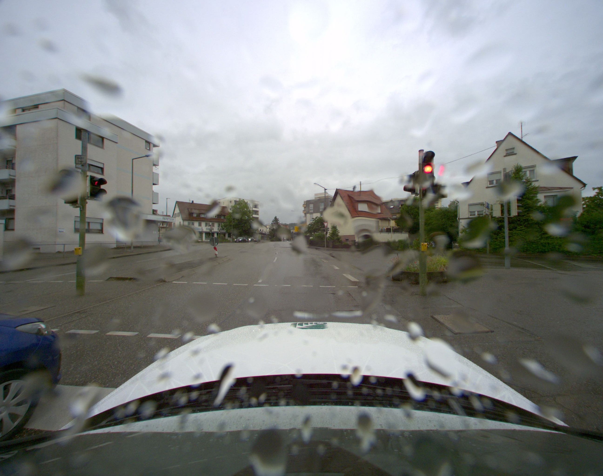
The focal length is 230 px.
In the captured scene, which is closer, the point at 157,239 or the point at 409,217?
the point at 157,239

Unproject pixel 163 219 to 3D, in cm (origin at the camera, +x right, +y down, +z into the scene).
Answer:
(-1982, -231, 3140)

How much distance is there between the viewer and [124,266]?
457 inches

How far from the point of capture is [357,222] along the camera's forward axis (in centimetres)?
3274

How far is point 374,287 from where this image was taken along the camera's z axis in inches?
263

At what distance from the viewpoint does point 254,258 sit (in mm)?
15655

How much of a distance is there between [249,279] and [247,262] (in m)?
4.86

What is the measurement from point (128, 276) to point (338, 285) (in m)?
7.02

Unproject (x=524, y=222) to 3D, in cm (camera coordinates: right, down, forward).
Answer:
(1772, -116, 1823)

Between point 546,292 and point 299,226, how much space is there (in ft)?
190

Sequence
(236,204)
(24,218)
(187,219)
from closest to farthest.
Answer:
(24,218)
(187,219)
(236,204)

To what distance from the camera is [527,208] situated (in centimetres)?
1838

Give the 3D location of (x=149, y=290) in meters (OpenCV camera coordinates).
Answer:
(-4.38, 1.49, 6.30)

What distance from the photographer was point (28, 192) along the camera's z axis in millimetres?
20730

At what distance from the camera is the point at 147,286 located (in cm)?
680

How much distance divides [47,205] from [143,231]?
10110 mm

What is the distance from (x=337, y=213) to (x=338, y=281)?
29.2 m

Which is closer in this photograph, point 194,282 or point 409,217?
point 194,282

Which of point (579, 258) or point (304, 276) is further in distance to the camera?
point (579, 258)

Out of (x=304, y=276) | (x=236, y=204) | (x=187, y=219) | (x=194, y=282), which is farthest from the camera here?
(x=236, y=204)

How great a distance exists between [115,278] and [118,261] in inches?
330

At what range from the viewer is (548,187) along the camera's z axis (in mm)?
18992

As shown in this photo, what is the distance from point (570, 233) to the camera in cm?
1658
